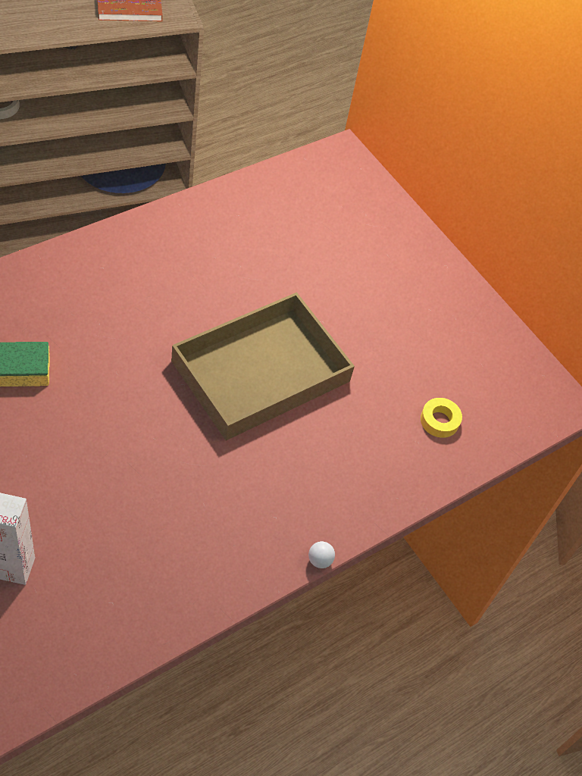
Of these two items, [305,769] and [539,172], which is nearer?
[539,172]

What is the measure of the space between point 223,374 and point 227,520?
0.249 meters

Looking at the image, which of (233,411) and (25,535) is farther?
(233,411)

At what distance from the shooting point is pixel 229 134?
10.554 ft

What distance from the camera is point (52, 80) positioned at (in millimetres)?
2476

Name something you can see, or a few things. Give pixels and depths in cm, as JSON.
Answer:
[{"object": "ball", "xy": [321, 555], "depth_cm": 149.0}]

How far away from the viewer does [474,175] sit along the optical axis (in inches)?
69.75

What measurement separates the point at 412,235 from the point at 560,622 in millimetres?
1052

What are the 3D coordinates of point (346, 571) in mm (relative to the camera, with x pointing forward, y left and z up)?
(2465, -126, -416)

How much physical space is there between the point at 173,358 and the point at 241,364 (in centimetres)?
10.6

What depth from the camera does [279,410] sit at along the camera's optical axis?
1638 millimetres

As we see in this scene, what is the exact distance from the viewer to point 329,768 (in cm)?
221.3

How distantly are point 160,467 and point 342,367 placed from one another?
32.9 cm

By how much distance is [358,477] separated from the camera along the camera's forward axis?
5.272ft

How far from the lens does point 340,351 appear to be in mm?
1682

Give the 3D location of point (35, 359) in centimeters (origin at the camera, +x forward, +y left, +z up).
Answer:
(161.1, 37.7, 4.2)

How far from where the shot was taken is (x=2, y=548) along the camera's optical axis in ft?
4.481

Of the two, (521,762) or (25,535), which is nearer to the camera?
(25,535)
